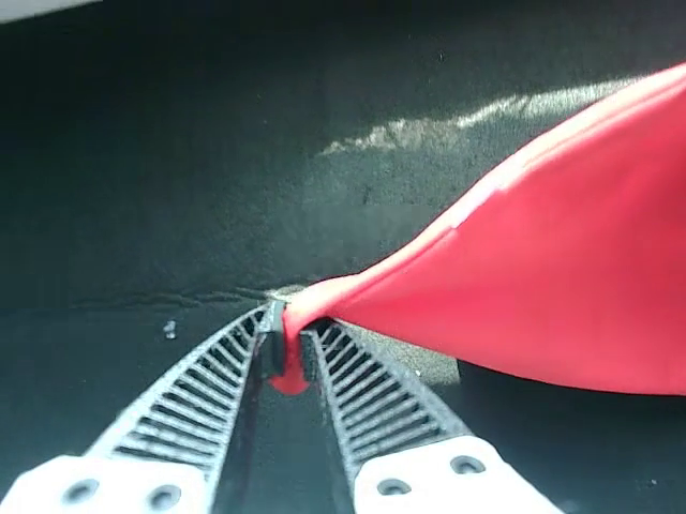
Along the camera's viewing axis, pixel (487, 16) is 14.5 in out.
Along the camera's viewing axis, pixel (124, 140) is 17.3 in out.
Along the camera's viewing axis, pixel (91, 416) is 15.2 in out.
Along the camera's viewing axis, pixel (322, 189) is 14.9 in out.
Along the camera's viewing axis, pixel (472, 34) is 14.5 in out.
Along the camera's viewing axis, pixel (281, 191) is 15.3 in out.
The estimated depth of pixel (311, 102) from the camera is 15.6 in.
